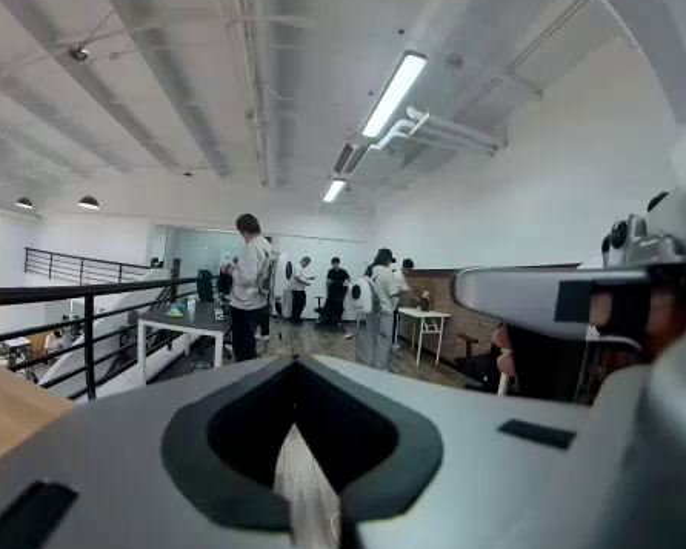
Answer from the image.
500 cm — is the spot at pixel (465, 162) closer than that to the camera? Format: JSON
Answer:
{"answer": true}
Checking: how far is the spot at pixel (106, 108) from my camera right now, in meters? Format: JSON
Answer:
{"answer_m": 1.738}
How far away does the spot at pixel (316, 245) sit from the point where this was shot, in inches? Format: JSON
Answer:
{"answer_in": 227.9}
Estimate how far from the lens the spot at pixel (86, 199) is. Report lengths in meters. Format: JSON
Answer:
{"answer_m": 2.843}
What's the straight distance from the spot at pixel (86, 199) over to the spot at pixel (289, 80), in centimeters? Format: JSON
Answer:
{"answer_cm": 492.4}
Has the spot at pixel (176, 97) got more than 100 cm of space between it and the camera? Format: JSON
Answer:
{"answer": true}
